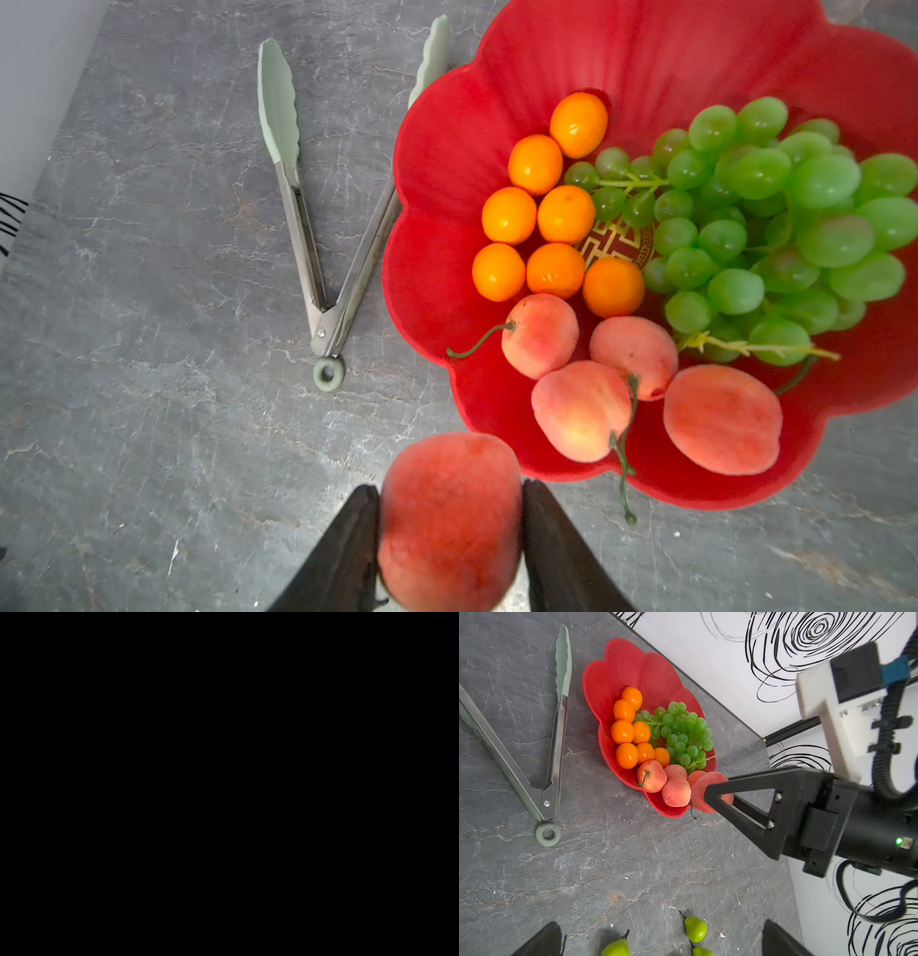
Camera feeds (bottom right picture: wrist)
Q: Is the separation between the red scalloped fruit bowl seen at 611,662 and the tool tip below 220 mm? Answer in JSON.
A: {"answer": false}
